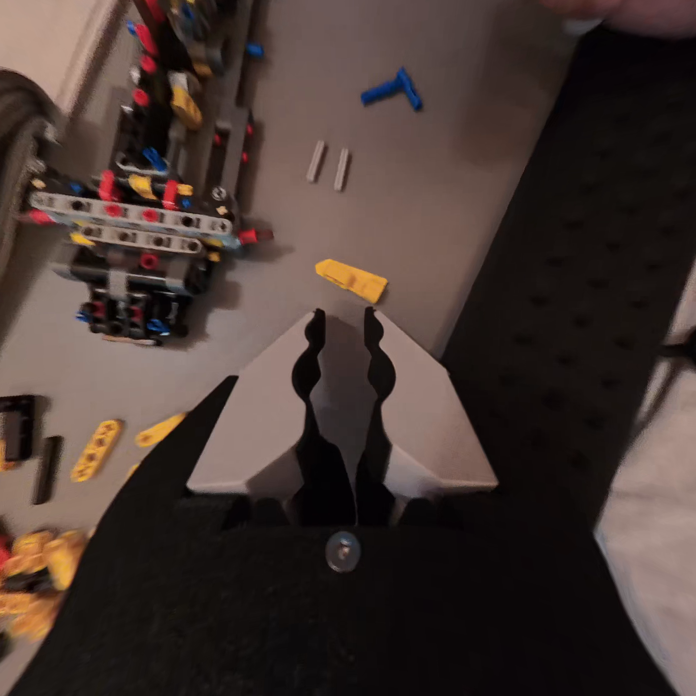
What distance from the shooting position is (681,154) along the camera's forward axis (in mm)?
153

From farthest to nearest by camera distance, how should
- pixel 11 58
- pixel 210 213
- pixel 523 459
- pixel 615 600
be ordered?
pixel 11 58
pixel 210 213
pixel 523 459
pixel 615 600

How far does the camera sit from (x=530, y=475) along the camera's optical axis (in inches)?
2.60

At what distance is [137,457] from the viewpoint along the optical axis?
0.147m

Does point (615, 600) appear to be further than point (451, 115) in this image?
No

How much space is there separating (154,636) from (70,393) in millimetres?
157

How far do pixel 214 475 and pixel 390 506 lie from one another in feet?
0.334

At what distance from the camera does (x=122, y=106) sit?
152 millimetres

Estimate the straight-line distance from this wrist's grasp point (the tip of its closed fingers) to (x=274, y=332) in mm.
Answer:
40

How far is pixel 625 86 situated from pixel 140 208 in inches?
9.94

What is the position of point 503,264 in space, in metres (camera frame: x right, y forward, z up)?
(0.080, 0.150, 0.043)

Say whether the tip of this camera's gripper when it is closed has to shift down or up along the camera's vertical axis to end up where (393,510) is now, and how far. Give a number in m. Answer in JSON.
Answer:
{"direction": "down", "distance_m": 0.091}

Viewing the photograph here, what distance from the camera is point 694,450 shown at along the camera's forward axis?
145 mm

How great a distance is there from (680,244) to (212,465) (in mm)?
232

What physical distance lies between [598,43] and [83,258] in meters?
0.289

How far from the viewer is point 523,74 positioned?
175 millimetres

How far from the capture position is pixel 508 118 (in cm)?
17.2

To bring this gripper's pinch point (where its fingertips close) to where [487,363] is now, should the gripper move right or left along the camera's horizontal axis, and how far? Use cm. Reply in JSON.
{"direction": "right", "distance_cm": 6.6}

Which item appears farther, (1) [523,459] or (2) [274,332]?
(2) [274,332]

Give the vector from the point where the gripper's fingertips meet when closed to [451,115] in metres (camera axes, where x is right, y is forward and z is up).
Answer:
(0.060, 0.018, 0.122)

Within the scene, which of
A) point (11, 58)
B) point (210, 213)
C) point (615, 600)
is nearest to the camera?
point (615, 600)

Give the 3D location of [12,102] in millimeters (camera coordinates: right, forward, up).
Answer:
(-154, 134, 113)

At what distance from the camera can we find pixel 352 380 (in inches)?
6.16

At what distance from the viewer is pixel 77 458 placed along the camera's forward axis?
0.477 ft

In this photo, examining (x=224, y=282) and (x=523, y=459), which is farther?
(x=224, y=282)

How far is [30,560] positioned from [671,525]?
0.301 metres

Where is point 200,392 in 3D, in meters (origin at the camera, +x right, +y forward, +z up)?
(-0.077, 0.152, -0.023)
